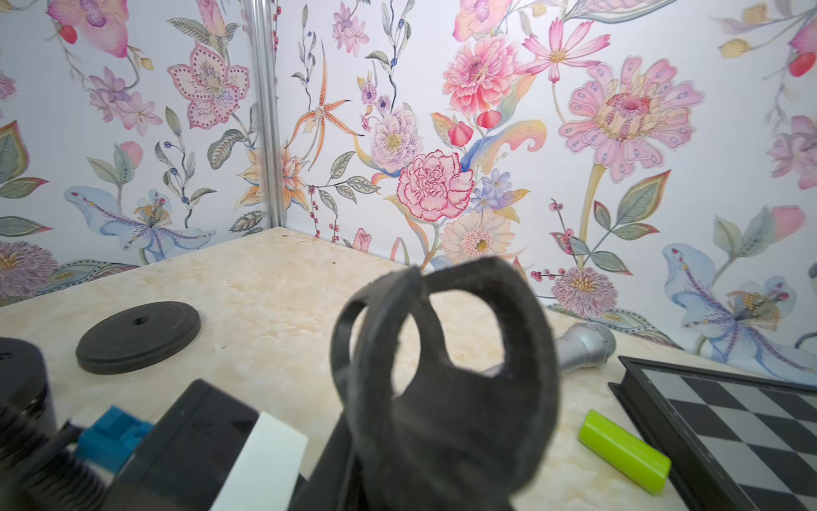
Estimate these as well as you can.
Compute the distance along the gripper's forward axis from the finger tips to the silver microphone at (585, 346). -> Approx. 19cm.
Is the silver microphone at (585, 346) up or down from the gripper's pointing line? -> Go down.
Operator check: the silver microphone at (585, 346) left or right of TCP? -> I'm going with right.
